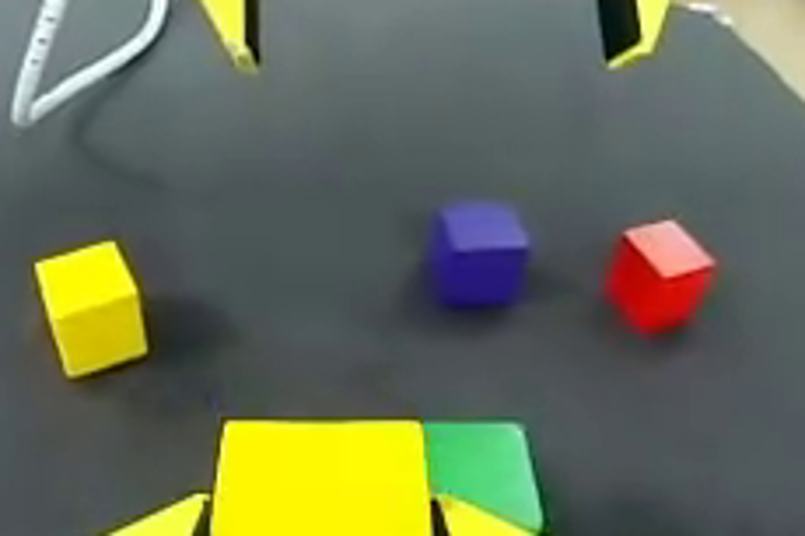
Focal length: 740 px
If the arms must not cross, with one working from the image's left and the other from its right, which object goes to the left arm, the purple cube located at (477, 246) or the yellow cube located at (320, 527)?
Answer:
the yellow cube
In a horizontally flipped print of this photo, which half, right or left, should you tell a friend to check for the red cube located at (663, 271)?
Answer:
left
From the camera's view, would pushing the purple cube located at (477, 246) on its left side make it slide toward the yellow cube located at (320, 527)?
Answer:
no
